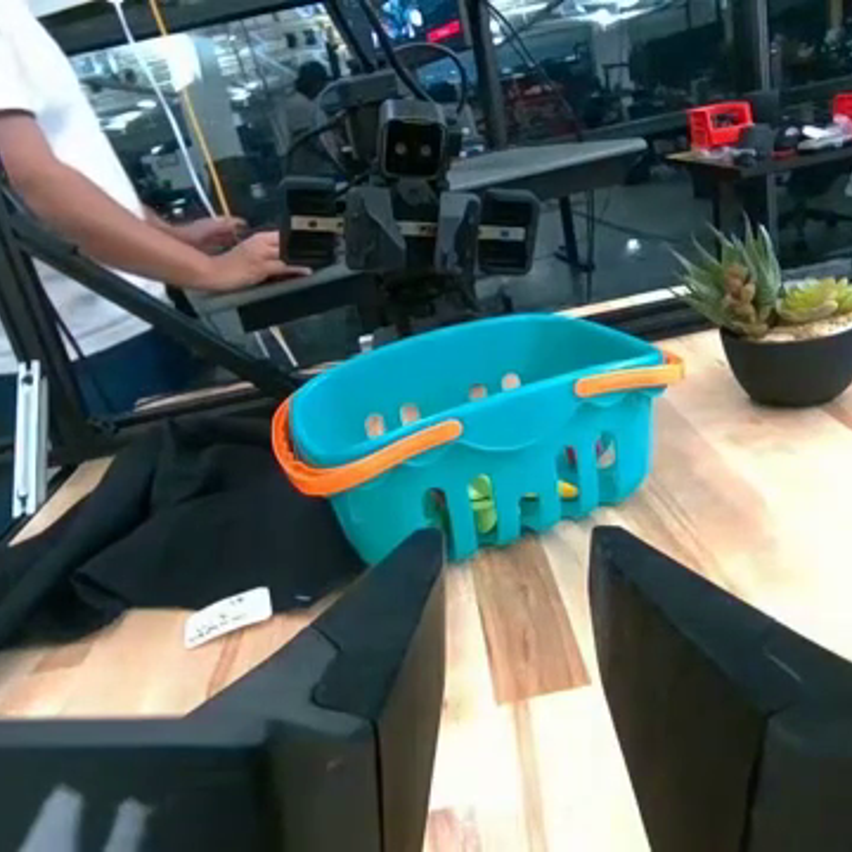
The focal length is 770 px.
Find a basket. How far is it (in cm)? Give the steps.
Pixel: (469, 434)
Edge pixels: (303, 492), (680, 366)
Apparent span = √((680 - 303)² + (492 - 366)²) = 397 px
True span ≈ 21.7 cm
Depth = focal length · true span / apparent span = 770 · 21.7 / 397 = 42.1 cm
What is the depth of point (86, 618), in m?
0.46
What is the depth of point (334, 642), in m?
0.07
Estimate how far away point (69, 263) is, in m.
0.69
